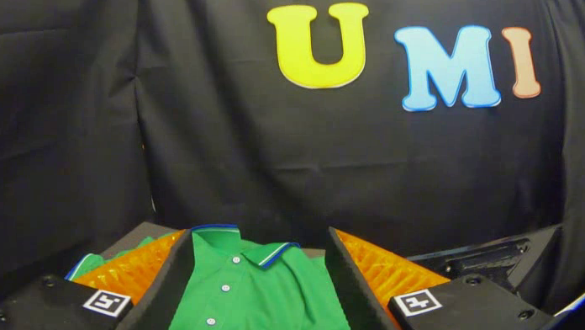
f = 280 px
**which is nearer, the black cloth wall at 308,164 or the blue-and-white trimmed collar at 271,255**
Should be the blue-and-white trimmed collar.

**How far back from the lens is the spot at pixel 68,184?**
62.7 cm, roughly.

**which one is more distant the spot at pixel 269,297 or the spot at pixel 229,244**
The spot at pixel 229,244 is farther.

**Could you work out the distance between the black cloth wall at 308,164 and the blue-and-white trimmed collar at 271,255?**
They're about 61.7 cm apart.

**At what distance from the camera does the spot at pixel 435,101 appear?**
Around 78.4 cm.

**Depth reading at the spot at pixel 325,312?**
Somewhere near 24.3 cm.

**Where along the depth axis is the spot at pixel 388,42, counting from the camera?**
75.5 cm or so.

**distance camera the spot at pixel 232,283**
It's 27.7 cm away.

